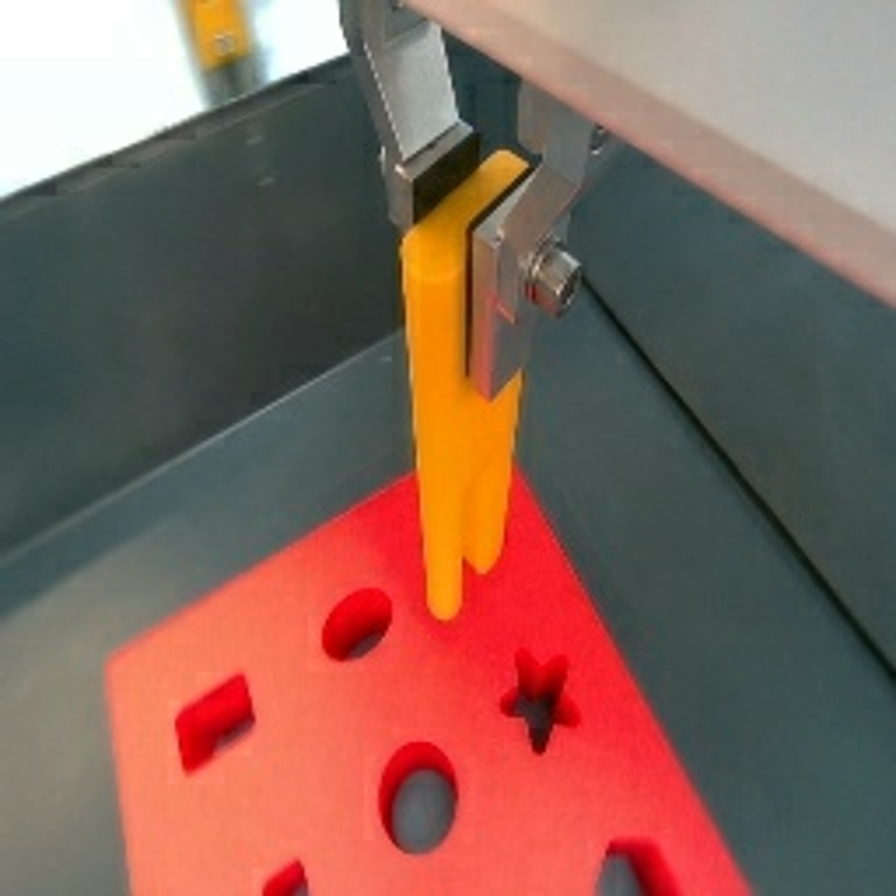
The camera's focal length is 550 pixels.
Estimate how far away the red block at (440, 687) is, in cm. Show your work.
Actual size ≈ 25.7 cm
Opposite edges: (110, 687), (635, 687)
Size in the image = 635 - 110 = 525 px
Depth = focal length × actual size / size in the image = 550 × 25.7 / 525 = 26.9 cm
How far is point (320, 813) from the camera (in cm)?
24.0
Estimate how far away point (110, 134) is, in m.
0.328
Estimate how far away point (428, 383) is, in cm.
14.7
